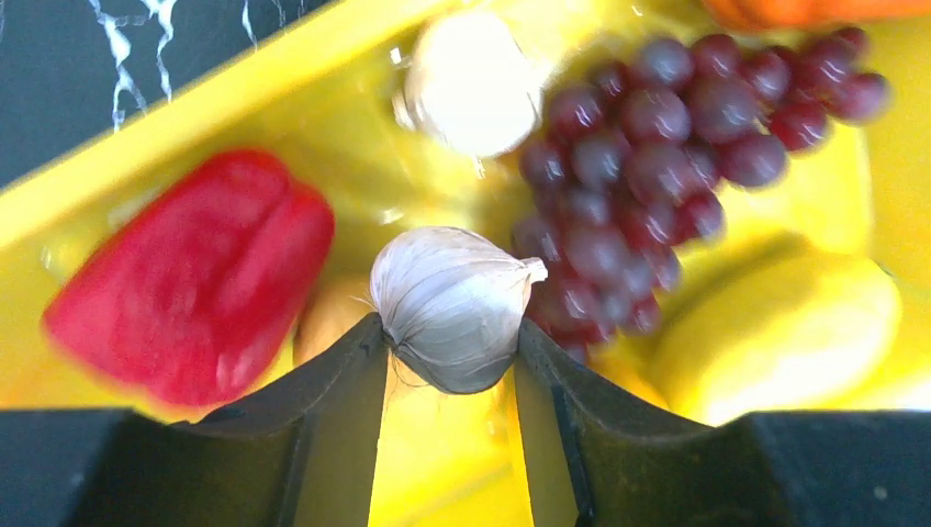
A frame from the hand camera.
**Question:** the white papery garlic bulb at (450, 302) how wide
A: 44 millimetres
B: 77 millimetres
**Answer:** A: 44 millimetres

**Question:** What's the actual width across the red pepper at (192, 276)?
A: 40 millimetres
B: 81 millimetres
**Answer:** B: 81 millimetres

**Question:** Find the distance between the white papery garlic bulb at (450, 302) and the yellow tray at (166, 132).
A: 9 millimetres
B: 43 millimetres
C: 93 millimetres
D: 20 millimetres
**Answer:** C: 93 millimetres

